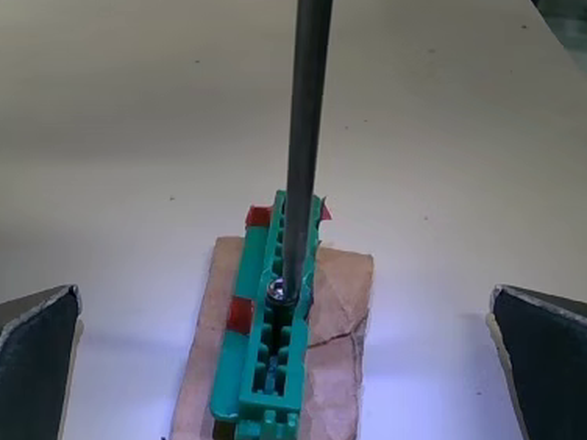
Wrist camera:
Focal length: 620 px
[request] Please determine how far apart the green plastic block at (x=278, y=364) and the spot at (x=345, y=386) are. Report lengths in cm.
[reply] about 1.5 centimetres
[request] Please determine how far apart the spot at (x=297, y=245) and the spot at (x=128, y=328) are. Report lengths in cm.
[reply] about 4.0 centimetres
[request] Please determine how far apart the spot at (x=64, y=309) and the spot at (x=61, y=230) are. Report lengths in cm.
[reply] about 3.4 centimetres
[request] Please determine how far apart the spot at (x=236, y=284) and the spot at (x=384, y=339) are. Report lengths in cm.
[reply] about 2.8 centimetres
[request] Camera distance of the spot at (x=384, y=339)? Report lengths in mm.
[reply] about 107 millimetres
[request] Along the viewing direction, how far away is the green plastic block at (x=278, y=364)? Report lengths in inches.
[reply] about 3.5 inches
